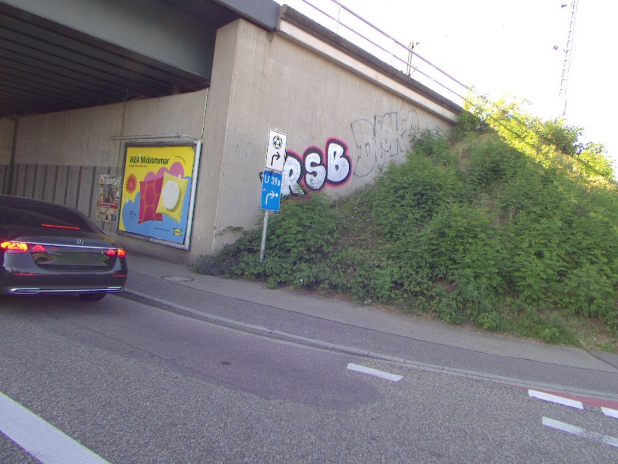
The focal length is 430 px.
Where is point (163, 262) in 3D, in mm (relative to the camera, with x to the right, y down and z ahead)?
(-3786, 787, 11517)

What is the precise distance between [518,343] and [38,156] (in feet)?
63.7

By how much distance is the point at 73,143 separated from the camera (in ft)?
54.4

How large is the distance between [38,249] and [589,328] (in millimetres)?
8997

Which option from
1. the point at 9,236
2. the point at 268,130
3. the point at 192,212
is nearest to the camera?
the point at 9,236

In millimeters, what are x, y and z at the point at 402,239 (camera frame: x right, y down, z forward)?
(2111, 163, 9540)

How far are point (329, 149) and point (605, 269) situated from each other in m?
7.81

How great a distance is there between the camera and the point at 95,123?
15475mm

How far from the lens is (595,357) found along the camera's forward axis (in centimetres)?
677

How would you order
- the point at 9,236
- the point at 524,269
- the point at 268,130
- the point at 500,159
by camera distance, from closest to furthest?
the point at 9,236 < the point at 524,269 < the point at 268,130 < the point at 500,159

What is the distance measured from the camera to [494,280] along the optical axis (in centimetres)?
824

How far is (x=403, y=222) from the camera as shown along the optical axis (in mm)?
10577

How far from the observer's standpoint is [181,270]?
34.4 feet

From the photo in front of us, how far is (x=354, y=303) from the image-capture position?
835 centimetres

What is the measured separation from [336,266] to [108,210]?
860cm

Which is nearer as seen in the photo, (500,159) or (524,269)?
(524,269)

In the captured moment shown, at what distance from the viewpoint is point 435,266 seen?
9.10 meters

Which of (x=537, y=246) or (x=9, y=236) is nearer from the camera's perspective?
(x=9, y=236)

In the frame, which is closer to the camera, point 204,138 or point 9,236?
point 9,236

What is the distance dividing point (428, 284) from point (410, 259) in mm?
825

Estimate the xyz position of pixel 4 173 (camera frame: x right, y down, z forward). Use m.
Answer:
(-14.21, -2.61, 21.17)

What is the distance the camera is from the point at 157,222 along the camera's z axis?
40.5 ft

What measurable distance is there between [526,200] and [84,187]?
14.3 metres
